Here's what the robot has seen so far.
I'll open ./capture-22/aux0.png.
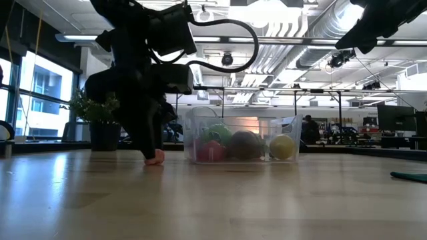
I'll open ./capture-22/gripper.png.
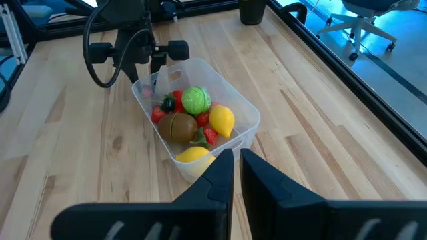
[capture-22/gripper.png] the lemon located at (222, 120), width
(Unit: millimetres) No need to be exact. 42 millimeters
